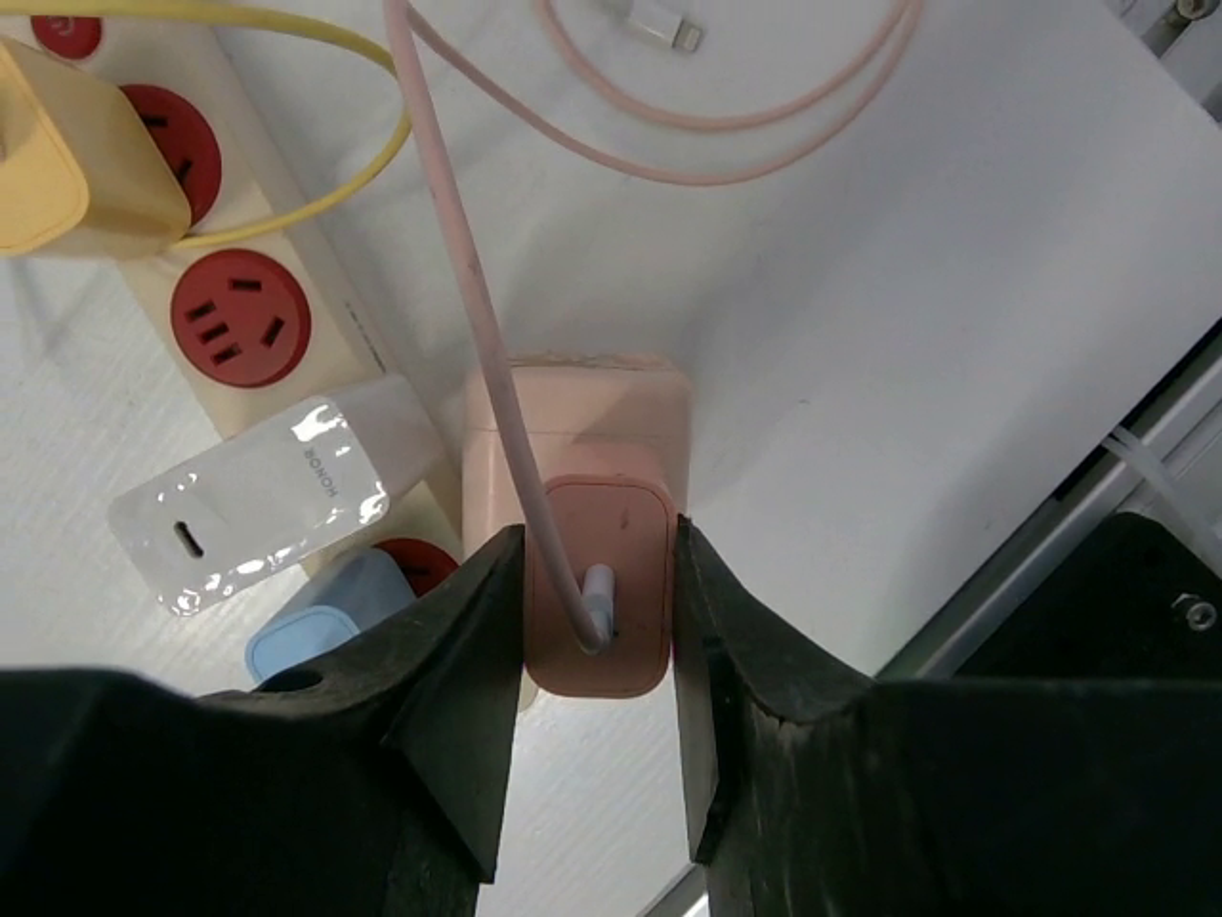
> How long is the white plug at pixel [316, 472] physically?
Probably 7.2 cm.
> Quick check: width of the white plug at pixel [316, 472]?
Probably around 2.7 cm.
> Between the white plug at pixel [316, 472] and the cream power strip, which is at greater depth?
The cream power strip is the farther one.
> Now find how far the white plug at pixel [316, 472] is from the yellow plug at pixel [90, 190].
roughly 7.5 cm
